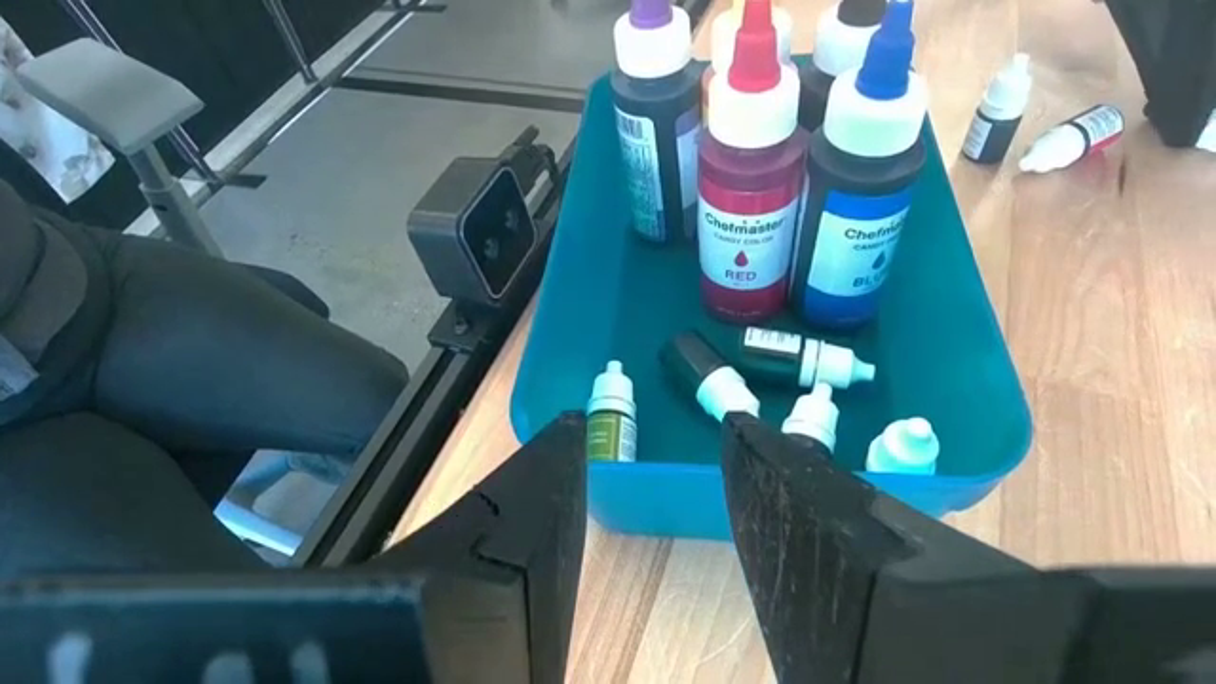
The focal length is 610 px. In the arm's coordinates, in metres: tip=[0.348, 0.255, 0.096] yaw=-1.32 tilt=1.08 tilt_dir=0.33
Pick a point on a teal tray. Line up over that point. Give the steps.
Teal tray: pixel (681, 500)
Spot straight below the gripper: (693, 620)
Error right in the picture: about 0.000 m
Error up in the picture: about 0.017 m
Picture right, in the arm's axes = (cos(yaw), sin(yaw)) = (cos(-1.32), sin(-1.32)) = (0.248, -0.969)
Picture up, in the arm's axes = (-sin(yaw), cos(yaw)) = (0.969, 0.248)
Move = error right * picture right + error up * picture up = 0.000 * (0.248, -0.969) + 0.017 * (0.969, 0.248) = (0.016, 0.004) m
New position = tip + move = (0.348, 0.255) + (0.016, 0.004) = (0.364, 0.259) m
Distance to move = sqrt(0.016^2 + 0.004^2) = 0.016 m
Lined up before moving (within 0.02 m)? 0.016 < 0.02, so yes
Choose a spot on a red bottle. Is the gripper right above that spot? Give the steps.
Red bottle: pixel (1074, 133)
Spot straight below the gripper: (693, 620)
Error right in the picture: about 0.189 m
Error up in the picture: about 0.189 m
Picture right, in the arm's axes = (cos(yaw), sin(yaw)) = (cos(-1.32), sin(-1.32)) = (0.248, -0.969)
Picture up, in the arm's axes = (-sin(yaw), cos(yaw)) = (0.969, 0.248)
Move = error right * picture right + error up * picture up = 0.189 * (0.248, -0.969) + 0.189 * (0.969, 0.248) = (0.230, -0.136) m
New position = tip + move = (0.348, 0.255) + (0.230, -0.136) = (0.578, 0.119) m
Distance to move = sqrt(0.230^2 + (-0.136)^2) = 0.267 m
Lined up (within 0.02 m)? 0.267 >= 0.02, so no
